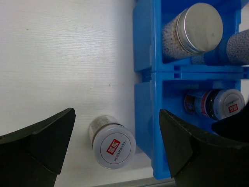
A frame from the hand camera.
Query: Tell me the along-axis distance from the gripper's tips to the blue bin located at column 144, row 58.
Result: Still 12.9 centimeters.
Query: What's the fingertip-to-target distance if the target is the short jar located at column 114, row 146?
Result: 8.1 centimeters from the fingertips.
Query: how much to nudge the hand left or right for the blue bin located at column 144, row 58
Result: Just about 4.3 centimeters right.
